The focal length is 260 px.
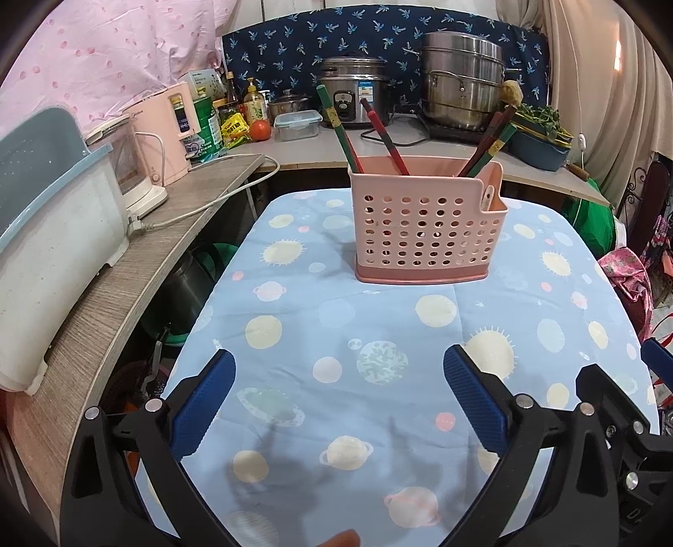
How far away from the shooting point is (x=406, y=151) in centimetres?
59.4

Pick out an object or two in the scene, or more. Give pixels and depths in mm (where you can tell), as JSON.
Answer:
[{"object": "pink appliance", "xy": [164, 131], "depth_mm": 445}, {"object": "rice cooker", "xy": [353, 95], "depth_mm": 670}, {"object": "wooden shelf", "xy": [168, 236], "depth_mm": 338}, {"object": "counter", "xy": [421, 152]}, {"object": "blue planet-print cloth", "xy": [379, 320], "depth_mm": 286}, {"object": "pink perforated utensil basket", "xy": [425, 227], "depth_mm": 264}]

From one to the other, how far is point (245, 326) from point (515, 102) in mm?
1030

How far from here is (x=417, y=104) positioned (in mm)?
928

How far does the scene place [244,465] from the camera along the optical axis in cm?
17.7

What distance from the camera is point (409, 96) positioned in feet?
2.961

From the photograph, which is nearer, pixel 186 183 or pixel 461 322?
pixel 461 322

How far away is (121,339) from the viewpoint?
0.697 feet

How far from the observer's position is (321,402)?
0.733 ft

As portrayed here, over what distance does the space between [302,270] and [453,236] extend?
20.4cm

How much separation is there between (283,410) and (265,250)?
252 millimetres

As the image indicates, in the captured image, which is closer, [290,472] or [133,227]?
[290,472]

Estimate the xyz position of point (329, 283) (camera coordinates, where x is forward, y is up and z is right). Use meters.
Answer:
(0.334, -0.014, -0.010)

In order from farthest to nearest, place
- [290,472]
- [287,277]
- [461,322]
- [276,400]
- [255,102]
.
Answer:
[255,102], [287,277], [461,322], [276,400], [290,472]

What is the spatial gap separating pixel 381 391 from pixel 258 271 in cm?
23.8

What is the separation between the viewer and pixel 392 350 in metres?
0.257

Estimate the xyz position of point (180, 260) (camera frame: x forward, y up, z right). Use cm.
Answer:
(48.3, 2.7, -33.8)

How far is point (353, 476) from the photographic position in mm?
169
